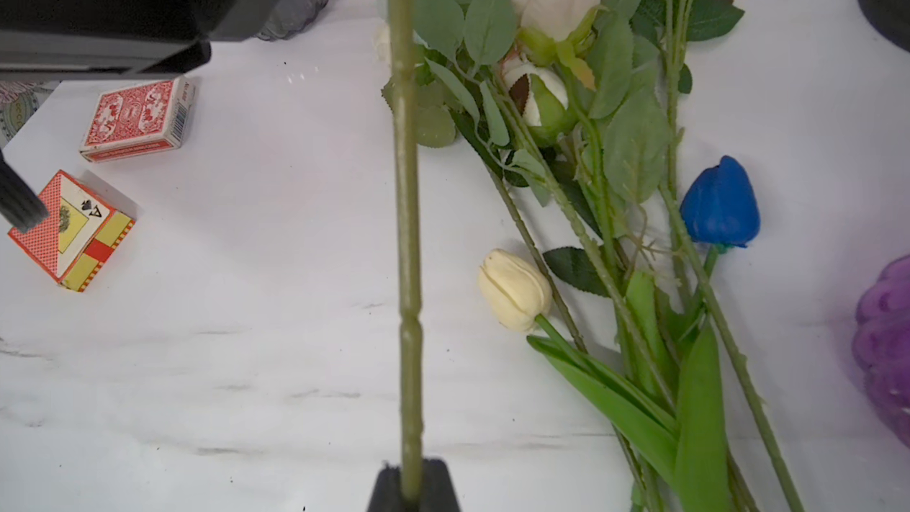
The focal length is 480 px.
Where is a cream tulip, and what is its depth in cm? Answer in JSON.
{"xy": [511, 292], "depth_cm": 25.8}
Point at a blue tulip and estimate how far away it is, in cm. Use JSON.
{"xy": [720, 202], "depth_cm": 24.6}
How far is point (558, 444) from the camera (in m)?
0.25
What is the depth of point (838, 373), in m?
0.23
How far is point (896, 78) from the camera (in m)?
0.28
